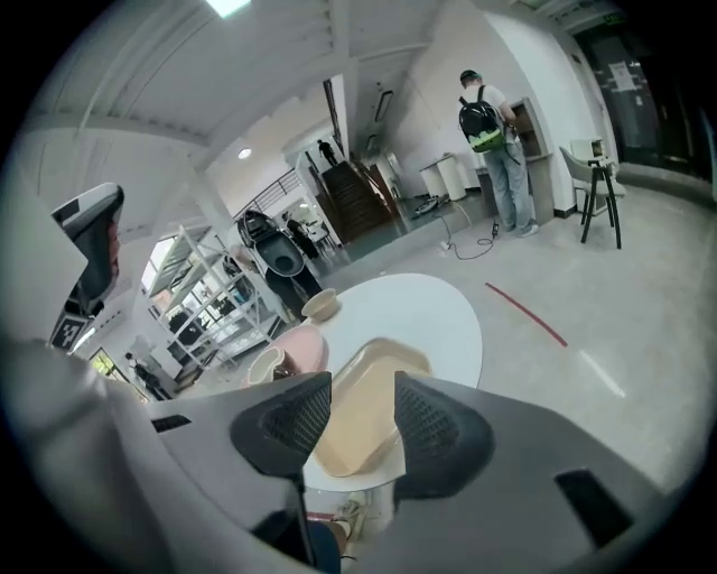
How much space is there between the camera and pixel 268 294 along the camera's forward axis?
86.63 inches

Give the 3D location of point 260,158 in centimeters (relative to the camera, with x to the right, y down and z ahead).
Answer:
(-439.0, -568.8, 559.6)

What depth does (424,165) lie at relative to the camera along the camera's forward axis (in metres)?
3.81

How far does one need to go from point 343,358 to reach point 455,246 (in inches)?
85.46

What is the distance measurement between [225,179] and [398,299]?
9.57m

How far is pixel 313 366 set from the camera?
317 millimetres

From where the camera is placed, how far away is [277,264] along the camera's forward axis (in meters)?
1.39

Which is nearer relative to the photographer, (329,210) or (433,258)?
(433,258)

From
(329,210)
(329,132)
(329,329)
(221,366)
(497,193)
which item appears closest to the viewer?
(329,329)

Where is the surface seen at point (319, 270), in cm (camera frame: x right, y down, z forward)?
(-83.2, -38.3, 326.7)

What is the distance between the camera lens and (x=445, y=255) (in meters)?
1.93

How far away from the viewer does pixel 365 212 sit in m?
4.84

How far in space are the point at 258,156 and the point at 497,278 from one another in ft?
29.72

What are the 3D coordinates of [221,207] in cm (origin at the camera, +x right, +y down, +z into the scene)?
(-206.9, -121.0, 192.7)

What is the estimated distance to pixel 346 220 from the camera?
16.322ft

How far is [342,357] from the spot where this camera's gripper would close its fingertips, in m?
0.24

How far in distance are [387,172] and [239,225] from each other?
24.539ft

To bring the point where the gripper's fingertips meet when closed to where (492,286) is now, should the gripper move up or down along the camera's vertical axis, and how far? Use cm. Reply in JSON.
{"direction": "up", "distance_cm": 8.4}

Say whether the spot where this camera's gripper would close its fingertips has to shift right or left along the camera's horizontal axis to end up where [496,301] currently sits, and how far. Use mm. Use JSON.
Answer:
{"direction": "right", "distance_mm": 971}

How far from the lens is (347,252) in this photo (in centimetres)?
332.3

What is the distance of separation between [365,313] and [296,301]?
1466mm

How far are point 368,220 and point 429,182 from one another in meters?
2.00

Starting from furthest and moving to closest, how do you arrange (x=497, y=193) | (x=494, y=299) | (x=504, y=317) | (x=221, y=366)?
(x=221, y=366) → (x=497, y=193) → (x=494, y=299) → (x=504, y=317)

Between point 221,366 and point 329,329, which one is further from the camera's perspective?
point 221,366

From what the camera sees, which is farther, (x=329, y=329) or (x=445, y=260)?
(x=445, y=260)

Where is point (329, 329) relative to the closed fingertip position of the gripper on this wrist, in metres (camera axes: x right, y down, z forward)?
(-0.077, 0.048, 0.325)

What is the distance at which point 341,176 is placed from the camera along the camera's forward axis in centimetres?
632.3
